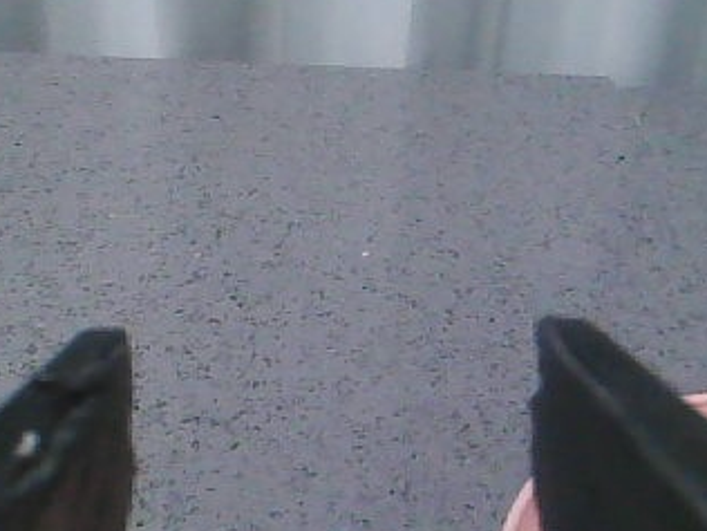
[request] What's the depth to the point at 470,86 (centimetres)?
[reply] 65.9 centimetres.
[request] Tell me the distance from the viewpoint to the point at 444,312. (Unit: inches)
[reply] 18.4 inches.
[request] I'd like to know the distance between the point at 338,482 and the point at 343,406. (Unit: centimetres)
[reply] 3.8 centimetres.
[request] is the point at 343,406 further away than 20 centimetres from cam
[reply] Yes.
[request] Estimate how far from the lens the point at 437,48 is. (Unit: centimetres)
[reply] 66.6 centimetres.
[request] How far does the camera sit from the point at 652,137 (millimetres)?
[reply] 619 millimetres.
